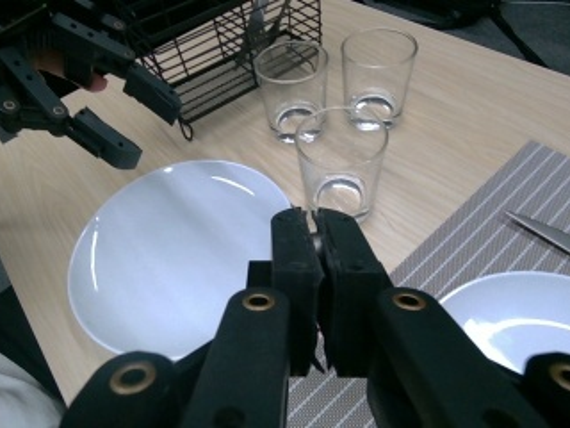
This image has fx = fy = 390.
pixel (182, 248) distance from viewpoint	0.355m
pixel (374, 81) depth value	0.376m
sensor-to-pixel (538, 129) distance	0.409m
